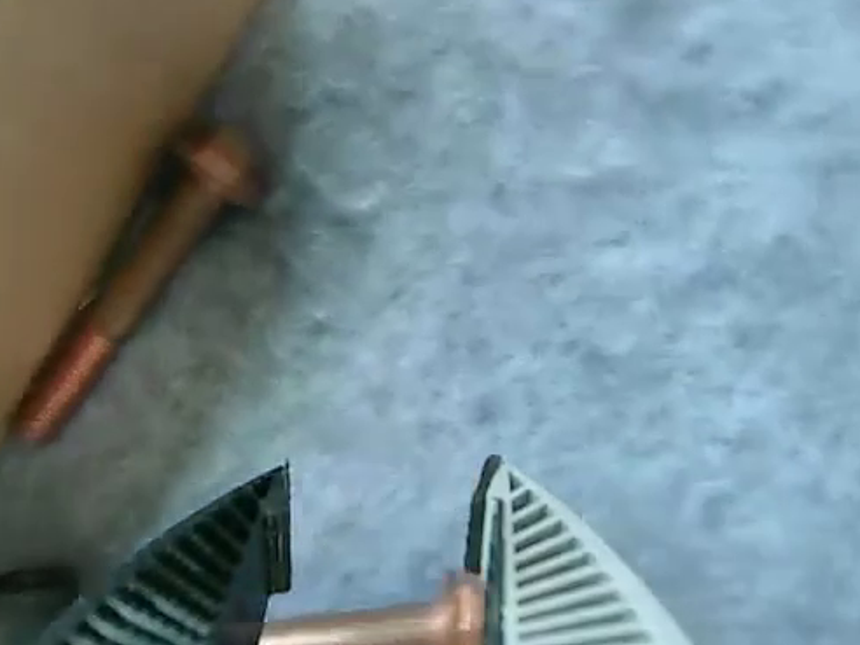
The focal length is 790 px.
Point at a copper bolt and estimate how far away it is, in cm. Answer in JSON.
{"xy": [219, 159], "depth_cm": 13.5}
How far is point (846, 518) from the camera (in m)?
0.12
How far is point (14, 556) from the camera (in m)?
0.16
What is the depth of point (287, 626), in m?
0.14
